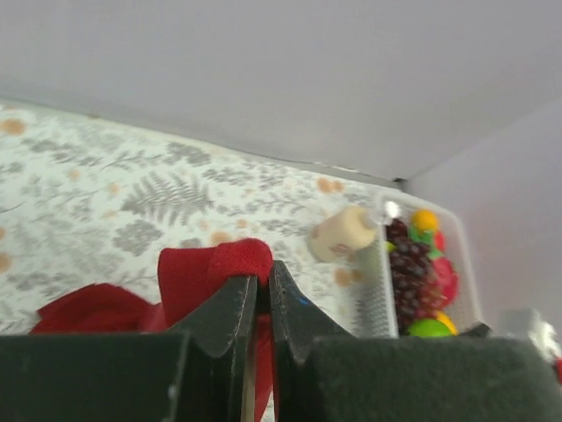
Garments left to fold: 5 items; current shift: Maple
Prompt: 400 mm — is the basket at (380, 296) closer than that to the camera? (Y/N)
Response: N

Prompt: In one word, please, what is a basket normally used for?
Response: Storage

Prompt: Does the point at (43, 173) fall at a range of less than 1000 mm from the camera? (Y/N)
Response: Y

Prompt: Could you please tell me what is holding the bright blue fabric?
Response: A black gripper, but the fabric is red.

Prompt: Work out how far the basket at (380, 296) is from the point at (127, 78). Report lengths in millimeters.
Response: approx. 561 mm

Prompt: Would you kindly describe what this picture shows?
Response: A black gripper holds a piece of red fabric over a table with a floral-patterned covering, near a cream-coloured cylindrical object and a basket of colourful fruit.

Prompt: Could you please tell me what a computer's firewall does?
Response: Filters network traffic.

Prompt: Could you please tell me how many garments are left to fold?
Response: There are 5 items left to fold.

